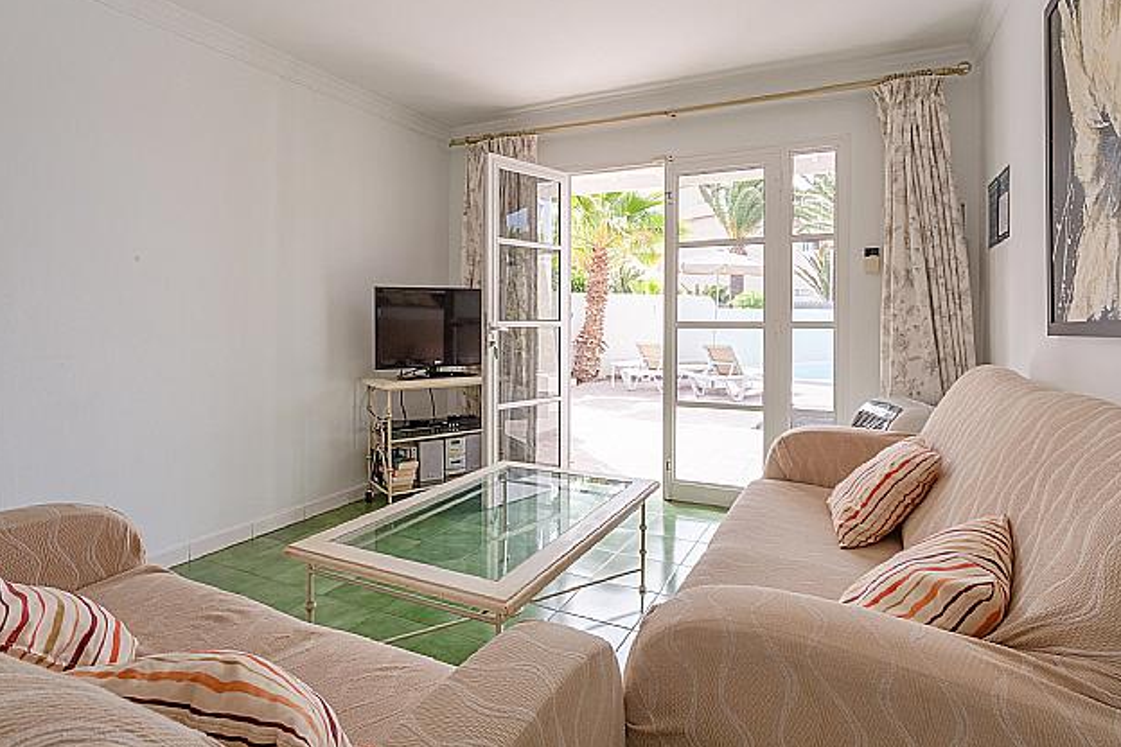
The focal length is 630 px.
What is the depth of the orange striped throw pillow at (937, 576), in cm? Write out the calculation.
Opposite edges: (838, 599), (1011, 598)
True span ≈ 30.3 cm
Apparent span = √((1011 - 838)² + (599 - 598)²) = 173 px
Depth = focal length · true span / apparent span = 630 · 30.3 / 173 = 110.3 cm
